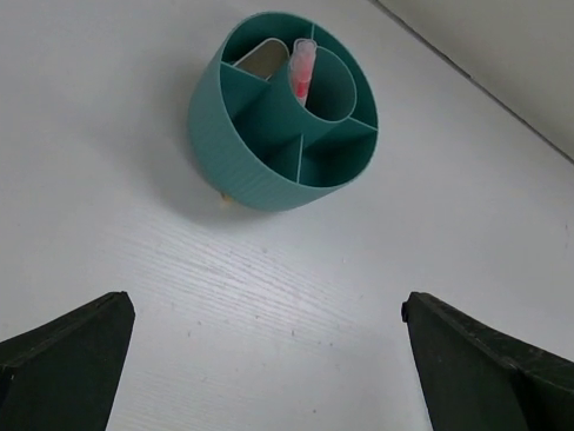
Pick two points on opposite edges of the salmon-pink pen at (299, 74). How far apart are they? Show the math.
Physical size ≈ 3.7 cm
Endpoints: (296, 95), (306, 39)
Size in the image = √((306 − 296)² + (95 − 39)²) = 57 px
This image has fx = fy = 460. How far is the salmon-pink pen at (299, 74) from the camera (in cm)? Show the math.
Depth = focal length × physical size / size in the image = 460 × 3.7 / 57 = 29.9 cm
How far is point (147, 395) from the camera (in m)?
0.350
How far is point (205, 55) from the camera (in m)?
0.432
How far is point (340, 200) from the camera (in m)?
0.482
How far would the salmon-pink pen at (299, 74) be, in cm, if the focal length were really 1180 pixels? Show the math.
Depth = focal length × physical size / size in the image = 1180 × 3.7 / 57 = 76.6 cm
